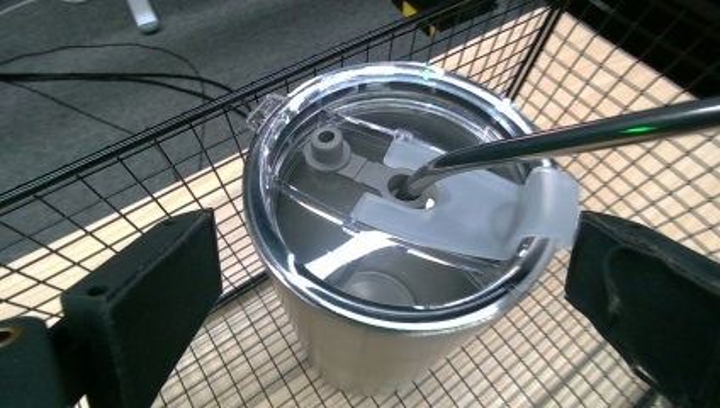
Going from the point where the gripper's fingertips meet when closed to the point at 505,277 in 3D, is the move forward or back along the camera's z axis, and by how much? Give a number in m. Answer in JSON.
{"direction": "back", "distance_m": 0.028}

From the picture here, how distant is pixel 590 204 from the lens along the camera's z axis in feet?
0.993

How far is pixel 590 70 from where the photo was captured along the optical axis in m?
0.386

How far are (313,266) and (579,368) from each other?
0.771ft

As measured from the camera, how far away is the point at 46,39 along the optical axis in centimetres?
128.6

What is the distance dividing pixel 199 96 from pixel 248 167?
1232mm

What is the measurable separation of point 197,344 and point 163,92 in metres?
1.179

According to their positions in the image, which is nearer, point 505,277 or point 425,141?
point 505,277

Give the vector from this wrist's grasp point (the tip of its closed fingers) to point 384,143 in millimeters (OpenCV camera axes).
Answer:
(-2, -26, 1)

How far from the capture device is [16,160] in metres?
1.042

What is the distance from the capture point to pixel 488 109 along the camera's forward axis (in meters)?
0.116

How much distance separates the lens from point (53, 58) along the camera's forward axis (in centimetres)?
124.4

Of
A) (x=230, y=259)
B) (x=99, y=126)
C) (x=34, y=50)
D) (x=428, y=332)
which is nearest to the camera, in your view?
(x=428, y=332)

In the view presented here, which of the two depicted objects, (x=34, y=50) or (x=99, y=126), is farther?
(x=34, y=50)

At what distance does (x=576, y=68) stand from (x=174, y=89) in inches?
46.71

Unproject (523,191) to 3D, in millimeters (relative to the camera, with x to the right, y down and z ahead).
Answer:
(43, -3, 96)

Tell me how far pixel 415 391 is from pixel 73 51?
1590mm

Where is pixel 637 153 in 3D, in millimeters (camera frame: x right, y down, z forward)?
(251, -45, 330)

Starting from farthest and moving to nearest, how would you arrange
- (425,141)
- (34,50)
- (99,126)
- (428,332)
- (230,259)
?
(34,50) > (99,126) > (230,259) > (425,141) > (428,332)

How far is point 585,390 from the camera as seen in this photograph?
0.233m

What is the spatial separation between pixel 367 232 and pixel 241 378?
0.597 ft

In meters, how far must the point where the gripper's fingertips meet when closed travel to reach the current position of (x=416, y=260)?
0.023

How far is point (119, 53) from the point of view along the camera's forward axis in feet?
4.157

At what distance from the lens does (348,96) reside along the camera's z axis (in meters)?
0.119

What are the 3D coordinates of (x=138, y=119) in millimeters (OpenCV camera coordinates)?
(-684, -260, 1130)

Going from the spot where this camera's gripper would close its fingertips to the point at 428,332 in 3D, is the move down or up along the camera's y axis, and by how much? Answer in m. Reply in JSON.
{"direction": "down", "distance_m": 0.020}

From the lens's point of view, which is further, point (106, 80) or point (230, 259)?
point (106, 80)
